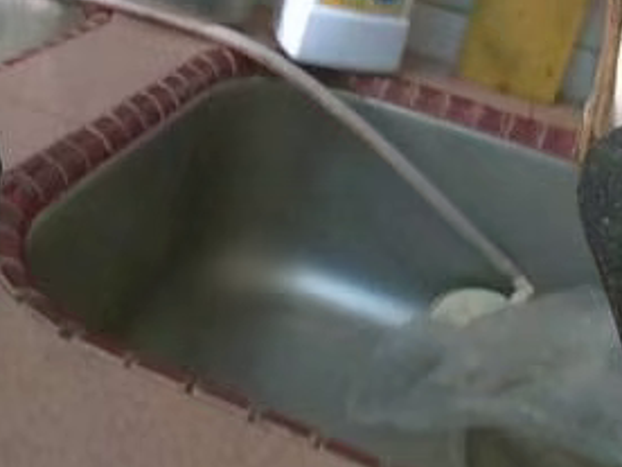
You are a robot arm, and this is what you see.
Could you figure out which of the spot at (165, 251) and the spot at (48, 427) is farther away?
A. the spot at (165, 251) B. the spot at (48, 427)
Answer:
A
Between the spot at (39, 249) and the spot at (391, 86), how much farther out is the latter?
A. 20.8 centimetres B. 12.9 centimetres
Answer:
A
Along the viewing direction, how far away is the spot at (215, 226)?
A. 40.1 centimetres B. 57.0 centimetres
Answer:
B
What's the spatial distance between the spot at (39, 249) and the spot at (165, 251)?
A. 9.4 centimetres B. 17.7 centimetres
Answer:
B
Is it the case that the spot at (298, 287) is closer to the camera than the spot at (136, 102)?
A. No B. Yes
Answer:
A
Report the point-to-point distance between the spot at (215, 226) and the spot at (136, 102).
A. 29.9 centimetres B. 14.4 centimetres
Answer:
B
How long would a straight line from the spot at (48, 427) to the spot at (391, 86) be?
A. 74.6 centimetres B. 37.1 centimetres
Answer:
B
